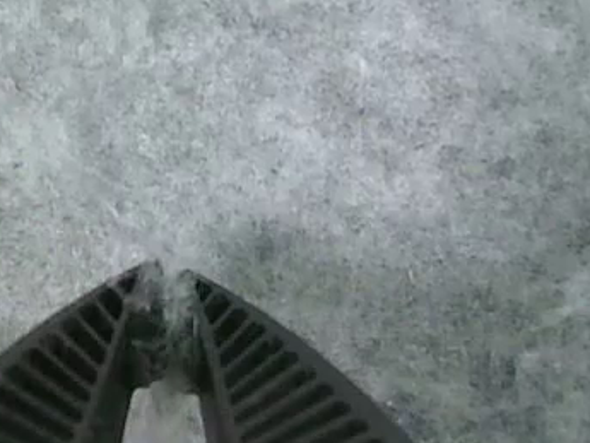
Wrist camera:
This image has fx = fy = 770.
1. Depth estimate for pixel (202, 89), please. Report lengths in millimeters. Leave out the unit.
167
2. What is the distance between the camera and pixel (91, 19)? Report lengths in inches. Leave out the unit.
6.7
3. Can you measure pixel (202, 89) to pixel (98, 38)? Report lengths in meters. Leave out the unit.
0.027
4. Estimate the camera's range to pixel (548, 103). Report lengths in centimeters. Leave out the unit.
16.9
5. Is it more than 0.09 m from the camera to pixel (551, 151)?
yes
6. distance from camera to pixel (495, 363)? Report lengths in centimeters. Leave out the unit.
15.5
